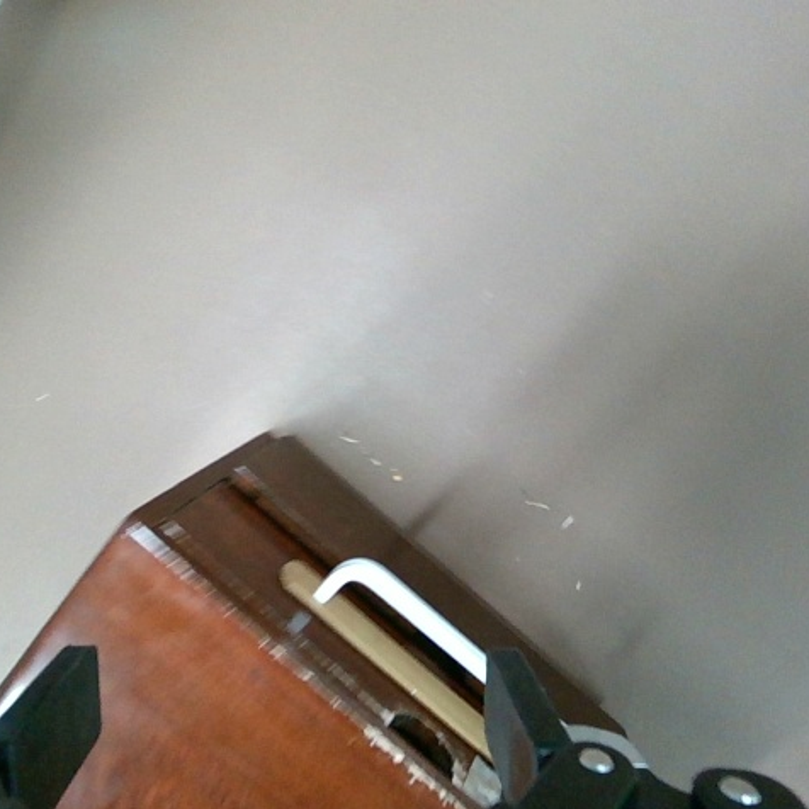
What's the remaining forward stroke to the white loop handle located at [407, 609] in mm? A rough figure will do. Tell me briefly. Approx. 158mm.
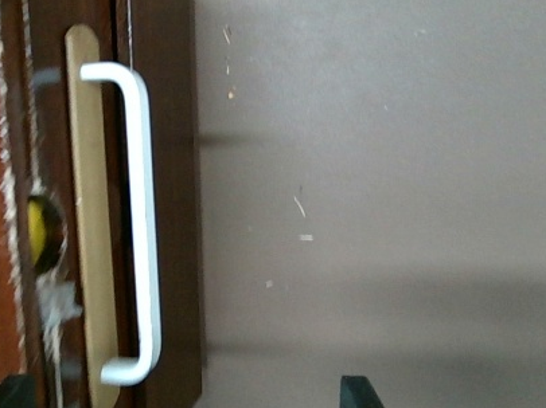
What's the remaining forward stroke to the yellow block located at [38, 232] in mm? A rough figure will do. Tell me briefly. Approx. 71mm.
